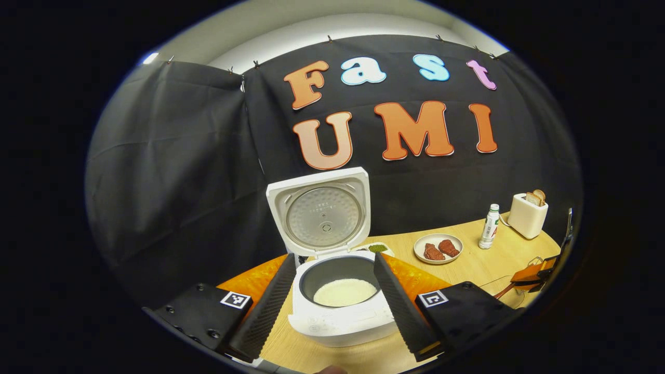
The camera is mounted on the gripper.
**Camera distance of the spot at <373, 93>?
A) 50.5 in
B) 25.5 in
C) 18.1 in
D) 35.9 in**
B)

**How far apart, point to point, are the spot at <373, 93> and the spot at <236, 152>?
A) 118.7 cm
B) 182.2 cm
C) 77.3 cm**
C)

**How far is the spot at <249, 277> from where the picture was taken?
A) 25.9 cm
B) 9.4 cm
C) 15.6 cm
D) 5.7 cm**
B)

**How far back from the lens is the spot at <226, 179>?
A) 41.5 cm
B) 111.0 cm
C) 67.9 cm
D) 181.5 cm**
C)

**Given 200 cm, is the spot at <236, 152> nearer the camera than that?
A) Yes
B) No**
A)

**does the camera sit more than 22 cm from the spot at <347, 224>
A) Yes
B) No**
A)

